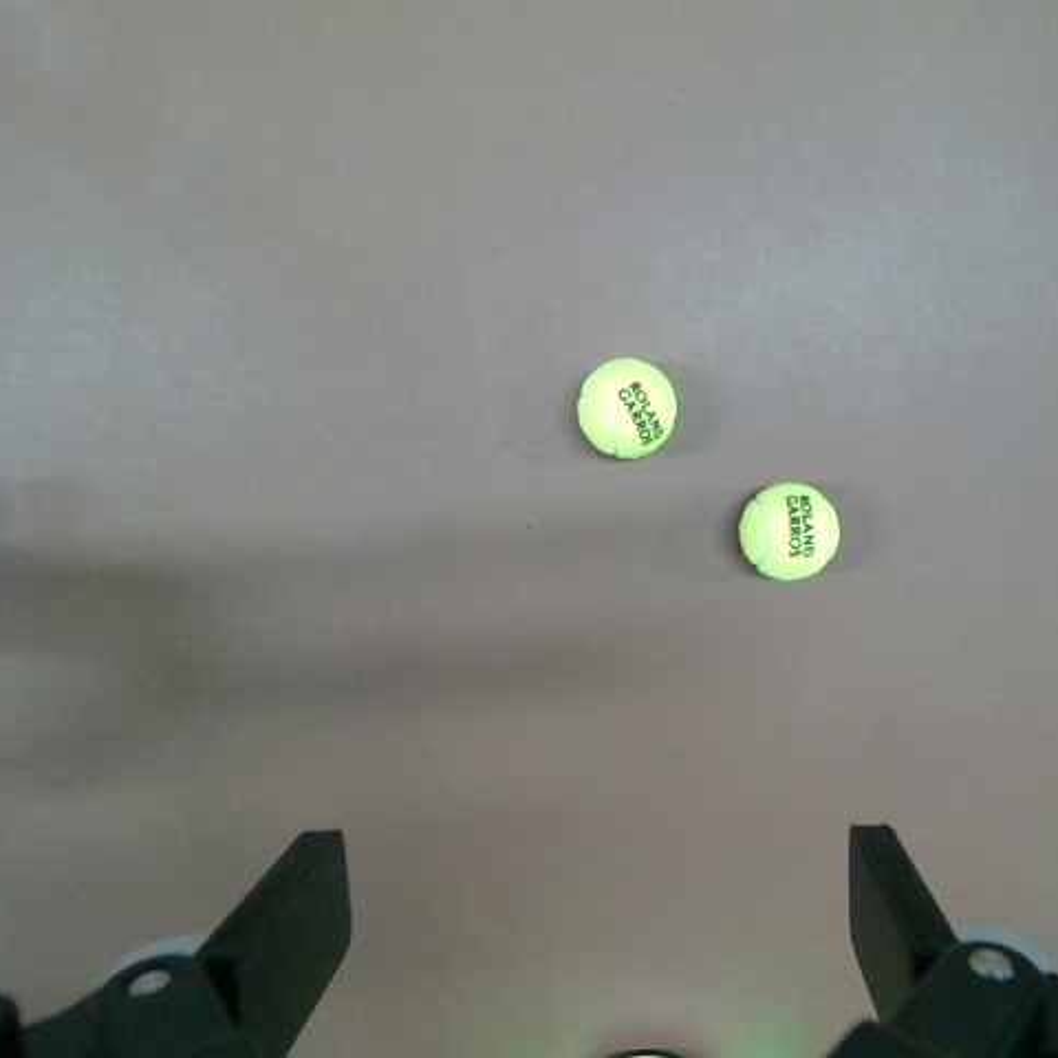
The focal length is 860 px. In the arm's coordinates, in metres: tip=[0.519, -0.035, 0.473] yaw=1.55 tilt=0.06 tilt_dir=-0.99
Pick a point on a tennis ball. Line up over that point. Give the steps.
Tennis ball: at (629, 406)
Where the gripper would land: (665, 516)
Gap right in the image ≈ -0.022 m
Gap up in the image ≈ 0.082 m
Image right, in the arm's axes = (cos(yaw), sin(yaw)) = (cos(1.55), sin(1.55)) = (0.021, 1.000)
Image up, in the arm's axes = (-sin(yaw), cos(yaw)) = (-1.000, 0.021)
Move = gap right · image right + gap up · image up = -0.022 · (0.021, 1.000) + 0.082 · (-1.000, 0.021) = (-0.082, -0.020) m
New position = tip + move = (0.519, -0.035) + (-0.082, -0.020) = (0.437, -0.055) m
Distance to move = √((-0.082)² + (-0.020)²) = 0.084 m
Lined up to begin with (within 0.02 m)? 0.084 ≥ 0.02, so no
